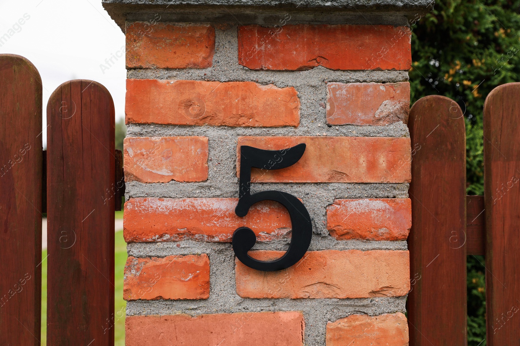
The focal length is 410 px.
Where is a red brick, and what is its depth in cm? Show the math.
Location: (209, 102)
Endpoints: (127, 99), (298, 107)
Span in the image = sqrt((298 - 127)**2 + (107 - 99)**2) = 171 px
Physical span ~ 25.0 cm
Depth = focal length * physical span / span in the image = 410 * 25.0 / 171 = 59.9 cm
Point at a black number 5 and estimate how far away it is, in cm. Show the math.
Location: (278, 196)
Endpoints: (266, 150), (275, 269)
Span in the image = sqrt((275 - 266)**2 + (269 - 150)**2) = 119 px
Physical span ~ 17.0 cm
Depth = focal length * physical span / span in the image = 410 * 17.0 / 119 = 58.6 cm
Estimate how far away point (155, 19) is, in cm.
58.8
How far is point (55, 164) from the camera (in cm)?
61.0
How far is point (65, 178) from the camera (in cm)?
61.0
